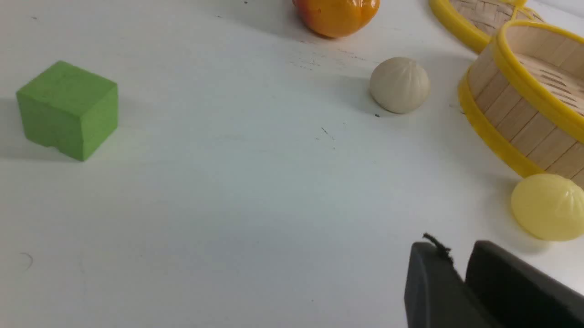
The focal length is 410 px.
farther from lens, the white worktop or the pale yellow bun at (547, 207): The pale yellow bun.
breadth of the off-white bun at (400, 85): 0.047 metres.
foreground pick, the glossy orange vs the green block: The green block.
